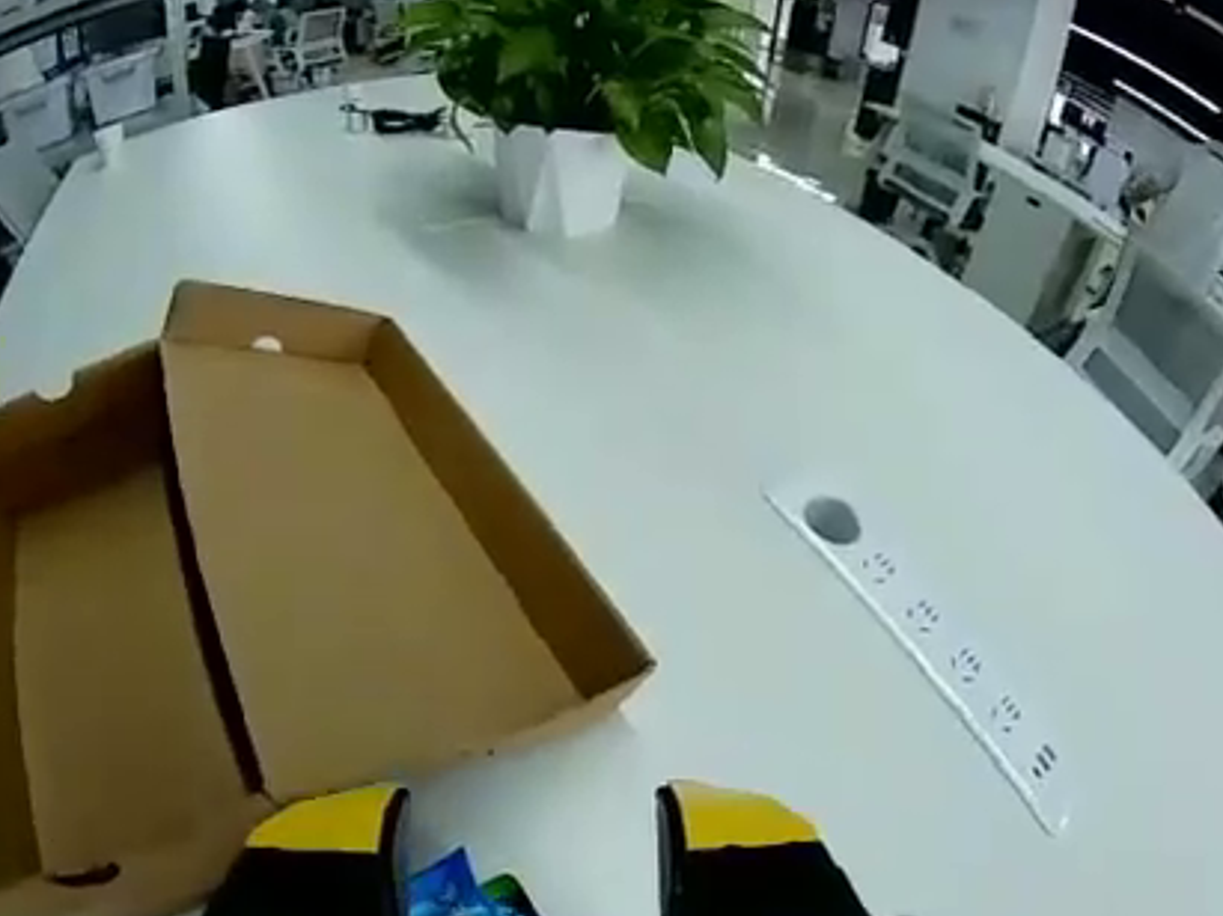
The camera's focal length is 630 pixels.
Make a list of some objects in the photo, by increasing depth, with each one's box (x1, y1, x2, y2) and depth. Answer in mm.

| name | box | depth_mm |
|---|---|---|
| white power strip | [765, 482, 1071, 836] | 298 |
| office chair | [875, 101, 982, 223] | 2184 |
| office chair | [286, 6, 348, 86] | 3957 |

